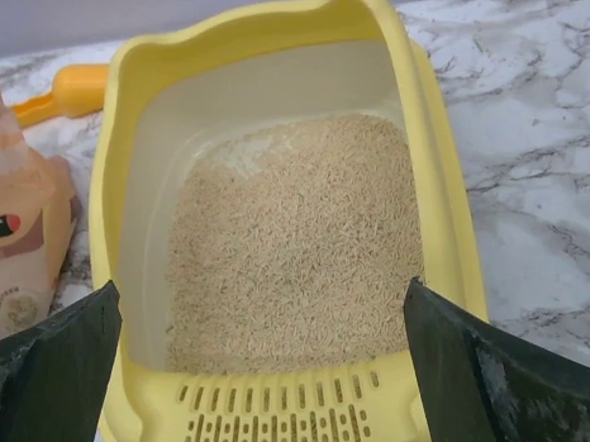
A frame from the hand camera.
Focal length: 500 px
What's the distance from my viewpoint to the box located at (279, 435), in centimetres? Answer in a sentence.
The box located at (279, 435) sits 30.9 centimetres from the camera.
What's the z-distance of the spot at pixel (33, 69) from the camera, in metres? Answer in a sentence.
In this image, the depth of the spot at pixel (33, 69) is roughly 0.661 metres.
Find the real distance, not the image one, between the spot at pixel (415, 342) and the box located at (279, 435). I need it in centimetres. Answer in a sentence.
As the crow flies, the spot at pixel (415, 342) to the box located at (279, 435) is 20.3 centimetres.
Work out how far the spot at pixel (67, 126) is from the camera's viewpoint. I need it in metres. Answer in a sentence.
Relative to the camera, the spot at pixel (67, 126) sits at a depth of 0.599 metres.
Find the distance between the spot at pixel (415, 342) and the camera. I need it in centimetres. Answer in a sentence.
The spot at pixel (415, 342) is at a depth of 13.9 centimetres.
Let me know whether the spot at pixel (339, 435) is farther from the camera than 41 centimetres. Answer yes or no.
No.
